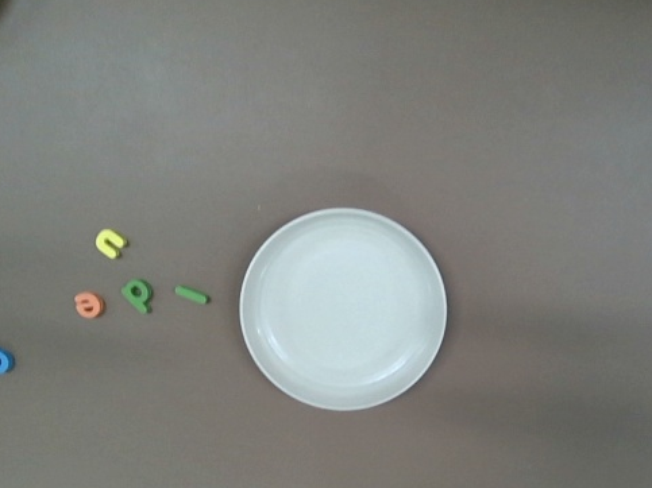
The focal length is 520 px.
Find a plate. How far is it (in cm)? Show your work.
Pixel: (344, 303)
Edges: (240, 309), (446, 309)
Size in the image = 446 - 240 = 206 px
Real size ≈ 19.8 cm
Depth = focal length · real size / size in the image = 520 · 19.8 / 206 = 50.0 cm
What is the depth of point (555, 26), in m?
0.46
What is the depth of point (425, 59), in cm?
47.1
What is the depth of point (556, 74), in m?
0.47
